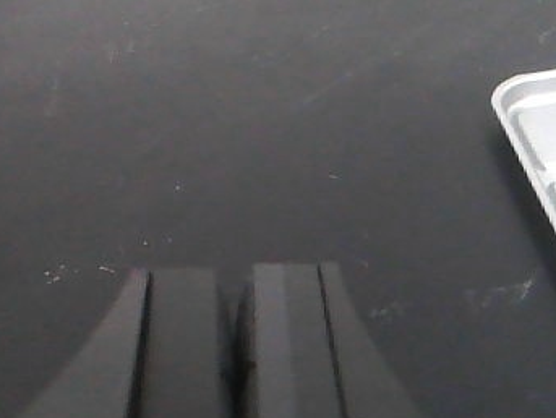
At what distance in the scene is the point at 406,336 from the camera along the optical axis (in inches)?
10.65

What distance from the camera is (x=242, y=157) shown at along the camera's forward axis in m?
0.35

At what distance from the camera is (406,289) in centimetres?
28.3

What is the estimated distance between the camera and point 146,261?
312 mm

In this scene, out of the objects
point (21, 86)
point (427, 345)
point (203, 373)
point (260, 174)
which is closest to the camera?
point (203, 373)

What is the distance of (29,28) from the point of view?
461 millimetres

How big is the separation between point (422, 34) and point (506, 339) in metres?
0.18

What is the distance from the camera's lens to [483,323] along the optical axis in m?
0.27

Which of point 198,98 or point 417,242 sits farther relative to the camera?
point 198,98

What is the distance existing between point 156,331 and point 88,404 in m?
0.02

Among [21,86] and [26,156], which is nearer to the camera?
[26,156]

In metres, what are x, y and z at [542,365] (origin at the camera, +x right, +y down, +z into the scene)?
(0.080, 0.047, 0.256)

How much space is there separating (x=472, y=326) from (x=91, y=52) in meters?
0.26

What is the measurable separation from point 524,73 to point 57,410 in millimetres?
315

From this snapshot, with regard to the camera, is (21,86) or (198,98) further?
(21,86)

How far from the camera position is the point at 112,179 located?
0.35m

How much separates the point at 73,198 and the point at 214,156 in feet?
0.21

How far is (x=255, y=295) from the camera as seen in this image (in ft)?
0.34

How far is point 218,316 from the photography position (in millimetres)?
104

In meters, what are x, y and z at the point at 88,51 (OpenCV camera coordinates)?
(-0.105, -0.087, 0.431)

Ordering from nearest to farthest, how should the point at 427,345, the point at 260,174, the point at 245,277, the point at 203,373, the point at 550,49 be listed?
1. the point at 203,373
2. the point at 427,345
3. the point at 245,277
4. the point at 260,174
5. the point at 550,49

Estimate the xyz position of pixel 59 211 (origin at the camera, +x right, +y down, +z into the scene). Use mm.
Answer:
(-94, 1, 339)

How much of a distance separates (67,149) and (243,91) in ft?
0.29
